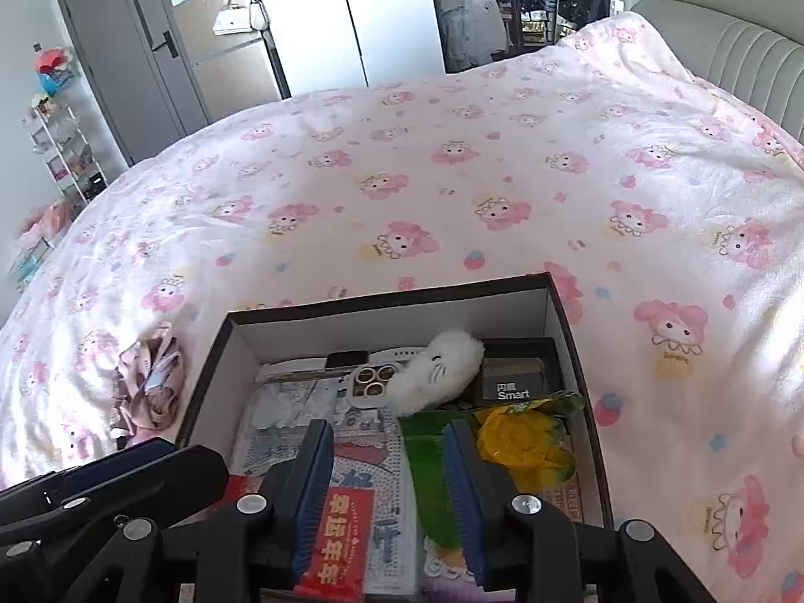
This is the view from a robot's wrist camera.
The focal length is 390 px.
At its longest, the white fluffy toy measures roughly 8.3 centimeters.
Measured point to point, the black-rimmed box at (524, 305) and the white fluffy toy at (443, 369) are 9.8 centimeters apart.
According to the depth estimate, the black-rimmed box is 32.0 centimeters from the camera.
